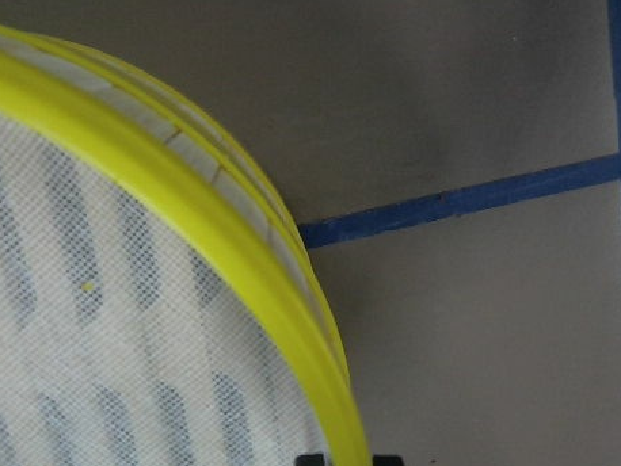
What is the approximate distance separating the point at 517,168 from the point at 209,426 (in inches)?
5.71

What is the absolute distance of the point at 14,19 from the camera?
206 millimetres

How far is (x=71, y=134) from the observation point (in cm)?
11.5

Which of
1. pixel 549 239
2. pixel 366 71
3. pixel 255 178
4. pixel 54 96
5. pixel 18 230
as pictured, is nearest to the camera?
pixel 54 96

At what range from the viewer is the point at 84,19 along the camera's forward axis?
20.7cm

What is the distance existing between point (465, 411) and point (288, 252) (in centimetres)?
15.6

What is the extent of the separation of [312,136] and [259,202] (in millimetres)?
81

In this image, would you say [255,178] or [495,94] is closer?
[255,178]

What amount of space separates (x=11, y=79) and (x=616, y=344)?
0.787 ft

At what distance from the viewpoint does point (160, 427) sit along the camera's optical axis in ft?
0.533

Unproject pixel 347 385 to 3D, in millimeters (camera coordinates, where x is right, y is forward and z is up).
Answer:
(8, 135, -33)

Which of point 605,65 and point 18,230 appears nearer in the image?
point 18,230

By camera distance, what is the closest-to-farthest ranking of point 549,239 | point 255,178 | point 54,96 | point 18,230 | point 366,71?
1. point 54,96
2. point 18,230
3. point 255,178
4. point 366,71
5. point 549,239

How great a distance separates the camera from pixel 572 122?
0.232 meters

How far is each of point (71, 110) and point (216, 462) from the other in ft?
0.323

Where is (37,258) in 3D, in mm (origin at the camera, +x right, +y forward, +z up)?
(-65, 148, -6)

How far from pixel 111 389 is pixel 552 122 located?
0.575 ft

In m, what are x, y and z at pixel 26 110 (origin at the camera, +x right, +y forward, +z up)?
(-0.050, 0.112, 0.022)

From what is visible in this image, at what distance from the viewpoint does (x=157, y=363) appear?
16.0 cm

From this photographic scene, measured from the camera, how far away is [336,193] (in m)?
0.229

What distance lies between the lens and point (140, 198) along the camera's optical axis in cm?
11.8

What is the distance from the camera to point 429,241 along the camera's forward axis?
0.237 m

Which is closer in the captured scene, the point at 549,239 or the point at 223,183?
the point at 223,183
